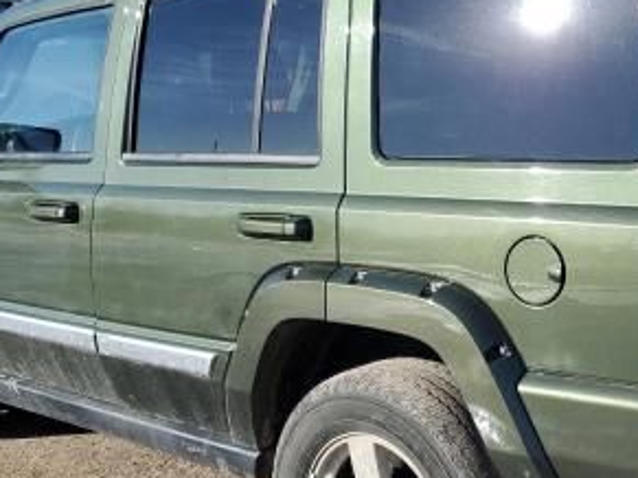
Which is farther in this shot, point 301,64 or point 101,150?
point 101,150

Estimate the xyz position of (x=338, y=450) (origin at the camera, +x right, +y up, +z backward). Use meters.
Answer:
(0.06, -0.58, -3.07)

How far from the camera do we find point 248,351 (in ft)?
10.6

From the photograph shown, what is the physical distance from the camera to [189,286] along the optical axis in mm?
3434

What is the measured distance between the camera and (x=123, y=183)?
12.3ft

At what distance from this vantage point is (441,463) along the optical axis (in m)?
2.73

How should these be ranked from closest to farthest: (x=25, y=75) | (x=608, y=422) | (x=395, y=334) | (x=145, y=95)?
(x=608, y=422) < (x=395, y=334) < (x=145, y=95) < (x=25, y=75)

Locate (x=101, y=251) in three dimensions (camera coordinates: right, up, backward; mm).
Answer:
(-696, -40, -3746)

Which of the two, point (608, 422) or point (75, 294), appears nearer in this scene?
point (608, 422)

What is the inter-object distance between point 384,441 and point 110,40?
181 cm

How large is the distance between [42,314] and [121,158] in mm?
685

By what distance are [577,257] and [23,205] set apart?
2.30 meters

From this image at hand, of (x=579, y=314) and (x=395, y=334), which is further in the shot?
(x=395, y=334)

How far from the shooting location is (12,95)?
14.9 feet

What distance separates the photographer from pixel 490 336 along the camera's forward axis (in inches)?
103

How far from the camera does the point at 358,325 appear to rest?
9.62 feet

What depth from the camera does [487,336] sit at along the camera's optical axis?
2.62 meters

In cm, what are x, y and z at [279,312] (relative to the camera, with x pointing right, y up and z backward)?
(-11, -20, -311)

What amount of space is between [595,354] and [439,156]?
2.20 ft

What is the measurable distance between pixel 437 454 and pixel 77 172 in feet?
5.94

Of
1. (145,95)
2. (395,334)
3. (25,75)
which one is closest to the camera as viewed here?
(395,334)

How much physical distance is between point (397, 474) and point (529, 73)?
1135mm

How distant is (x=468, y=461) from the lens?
8.82 feet
